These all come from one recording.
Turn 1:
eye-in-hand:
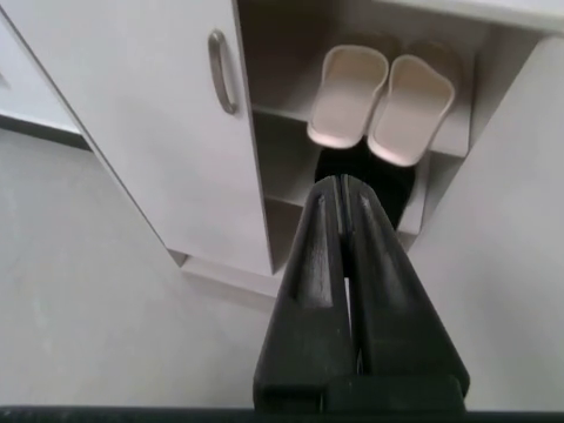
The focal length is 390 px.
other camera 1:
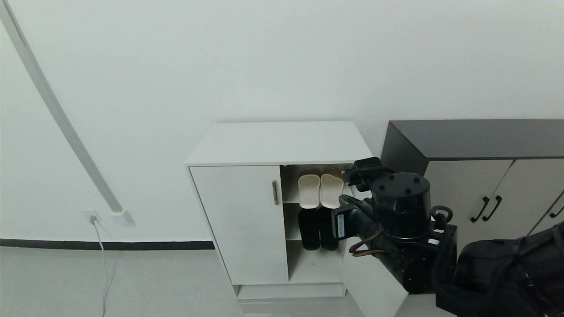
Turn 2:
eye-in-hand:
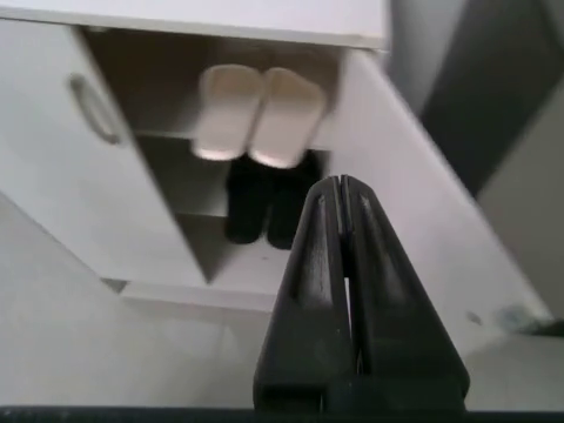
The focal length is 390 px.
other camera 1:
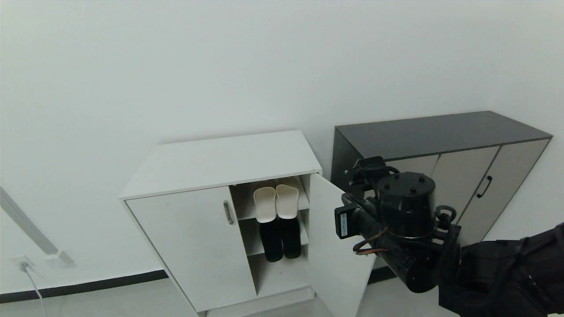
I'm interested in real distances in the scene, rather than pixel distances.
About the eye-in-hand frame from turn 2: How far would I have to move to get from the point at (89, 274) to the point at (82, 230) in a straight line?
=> 355 millimetres.
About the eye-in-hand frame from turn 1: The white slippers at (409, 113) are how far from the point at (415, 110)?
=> 10 millimetres.
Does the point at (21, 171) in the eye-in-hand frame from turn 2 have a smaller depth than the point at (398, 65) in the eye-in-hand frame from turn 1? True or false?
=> False.
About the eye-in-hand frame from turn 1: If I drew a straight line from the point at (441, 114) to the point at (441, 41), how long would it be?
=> 125 millimetres.
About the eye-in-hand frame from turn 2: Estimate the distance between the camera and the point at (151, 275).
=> 942 millimetres.
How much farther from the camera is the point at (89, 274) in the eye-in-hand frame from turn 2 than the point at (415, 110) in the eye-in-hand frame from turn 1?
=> 593 millimetres.
